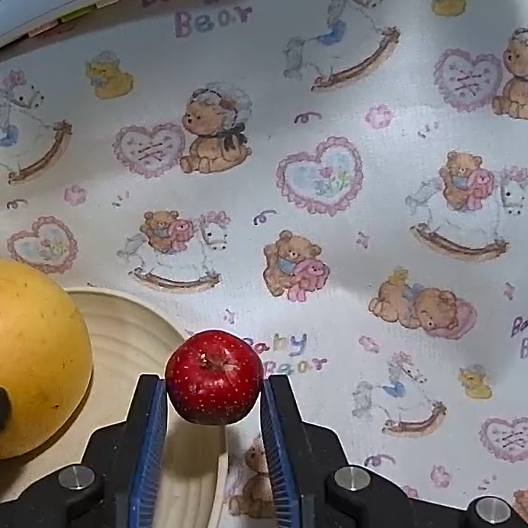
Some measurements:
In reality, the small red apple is 0.025 m wide.
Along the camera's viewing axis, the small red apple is 0.113 m out.
